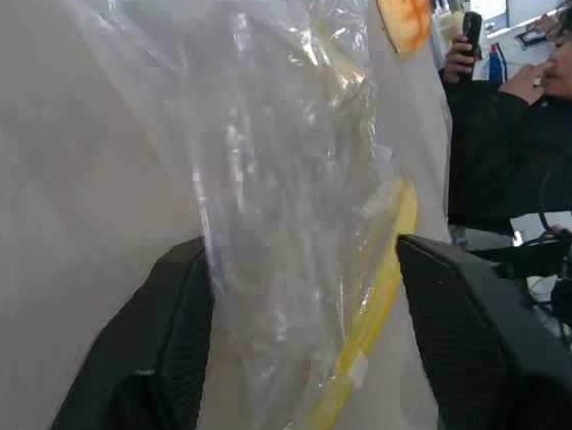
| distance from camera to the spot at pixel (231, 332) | 9.2 centimeters |
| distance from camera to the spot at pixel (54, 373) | 7.4 centimeters |
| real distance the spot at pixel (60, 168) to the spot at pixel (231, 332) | 5.2 centimeters |
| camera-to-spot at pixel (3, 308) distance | 6.9 centimeters |
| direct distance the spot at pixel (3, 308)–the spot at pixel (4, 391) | 1.4 centimeters |
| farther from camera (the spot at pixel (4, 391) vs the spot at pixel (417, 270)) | The spot at pixel (417, 270) |
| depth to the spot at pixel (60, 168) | 8.3 centimeters |
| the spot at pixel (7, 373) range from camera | 6.8 centimeters |
